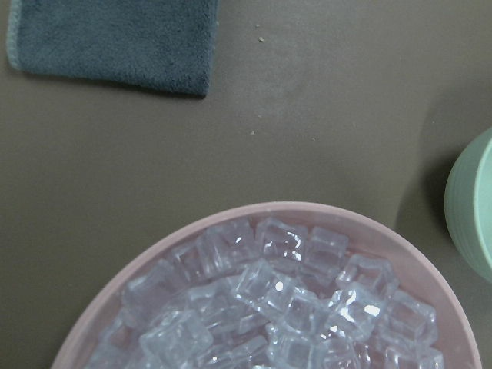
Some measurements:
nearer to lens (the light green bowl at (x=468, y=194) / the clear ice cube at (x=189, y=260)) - The clear ice cube.
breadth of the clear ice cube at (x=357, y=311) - 2.3 cm.
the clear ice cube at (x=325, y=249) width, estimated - 2.3 cm.
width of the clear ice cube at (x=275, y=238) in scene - 1.9 cm.
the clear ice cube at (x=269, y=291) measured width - 2.9 cm.
